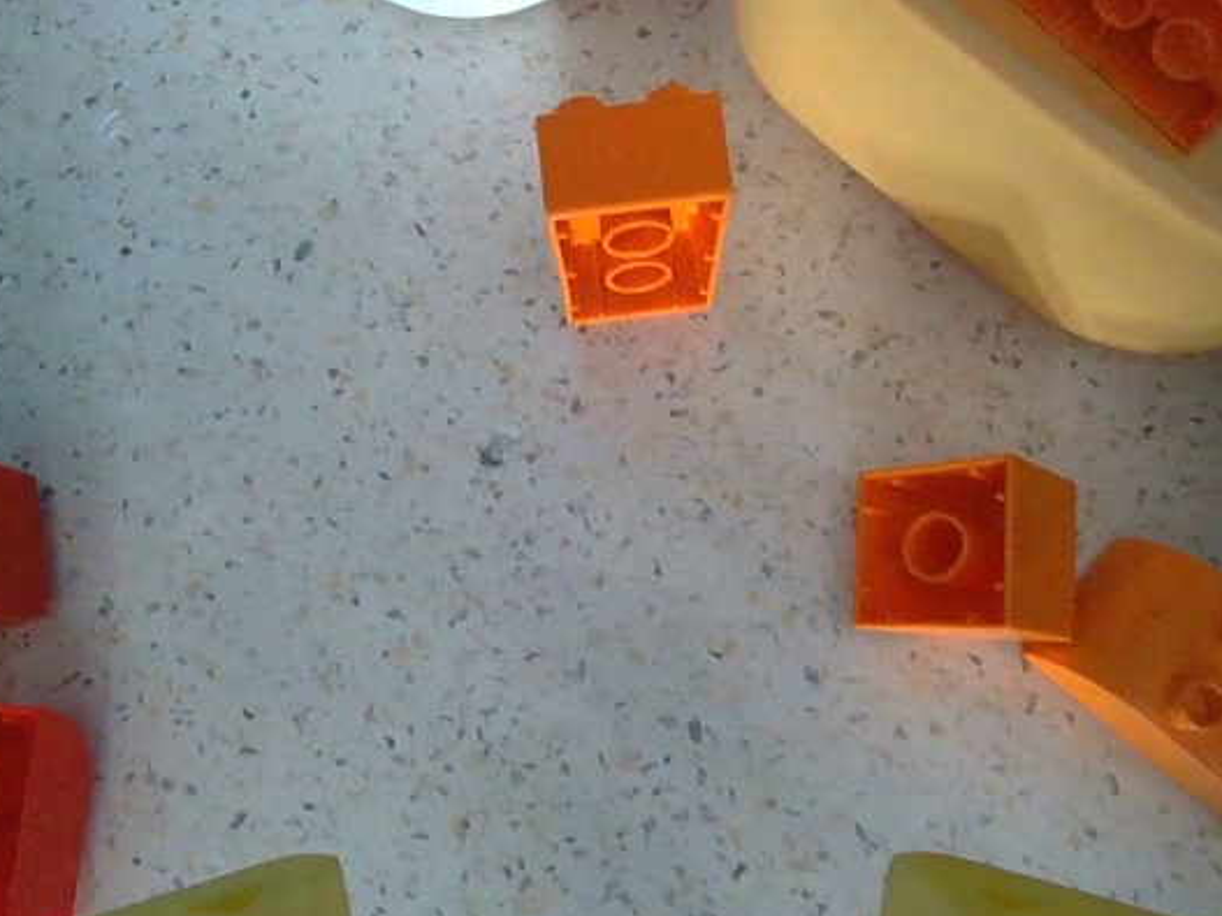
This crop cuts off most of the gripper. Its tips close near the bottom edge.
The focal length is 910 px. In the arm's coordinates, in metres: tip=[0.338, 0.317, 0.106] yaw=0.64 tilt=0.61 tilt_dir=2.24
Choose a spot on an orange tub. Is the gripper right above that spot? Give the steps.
Orange tub: at (970, 195)
Where the gripper would land: (622, 803)
Offset right in the image: about 0.067 m
Offset up in the image: about 0.113 m
Image right, in the arm's axes = (cos(yaw), sin(yaw)) = (cos(0.64), sin(0.64)) = (0.802, 0.597)
Image up, in the arm's axes = (-sin(yaw), cos(yaw)) = (-0.597, 0.802)
Move = offset right * image right + offset up * image up = 0.067 * (0.802, 0.597) + 0.113 * (-0.597, 0.802) = (-0.014, 0.131) m
Goal = tip + move = (0.338, 0.317) + (-0.014, 0.131) = (0.324, 0.448) m
Distance to move = sqrt((-0.014)^2 + 0.131^2) = 0.132 m
Lined up (within 0.02 m)? 0.132 >= 0.02, so no
